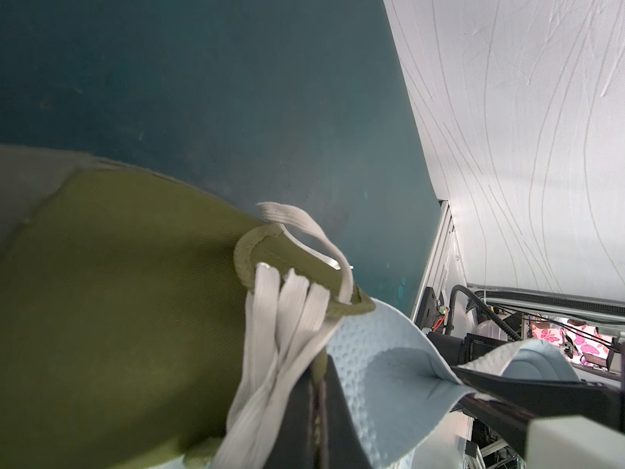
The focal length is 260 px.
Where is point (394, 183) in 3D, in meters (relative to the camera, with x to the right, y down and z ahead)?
(0.119, -0.069, 0.377)

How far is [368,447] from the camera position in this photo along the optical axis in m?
0.137

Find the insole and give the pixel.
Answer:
(381, 366)

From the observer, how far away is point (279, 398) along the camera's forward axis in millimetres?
75

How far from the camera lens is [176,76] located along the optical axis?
0.151 m

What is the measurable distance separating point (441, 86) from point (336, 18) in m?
0.254

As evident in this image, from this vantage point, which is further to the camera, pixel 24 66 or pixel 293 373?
pixel 24 66

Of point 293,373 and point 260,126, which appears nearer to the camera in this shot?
point 293,373

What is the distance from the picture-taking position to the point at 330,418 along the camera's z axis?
69 millimetres

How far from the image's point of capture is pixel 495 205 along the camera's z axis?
53.3 centimetres

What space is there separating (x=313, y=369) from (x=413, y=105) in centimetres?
50.8

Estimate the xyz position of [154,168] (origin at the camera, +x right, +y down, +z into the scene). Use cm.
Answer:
(-8.7, -3.4, 14.4)

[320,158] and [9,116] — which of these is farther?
[320,158]

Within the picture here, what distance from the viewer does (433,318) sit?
0.475 m

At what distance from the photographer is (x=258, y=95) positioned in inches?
7.69

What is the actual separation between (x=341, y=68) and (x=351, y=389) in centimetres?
27.9

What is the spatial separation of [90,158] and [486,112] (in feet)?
1.713

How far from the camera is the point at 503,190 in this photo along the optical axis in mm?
502
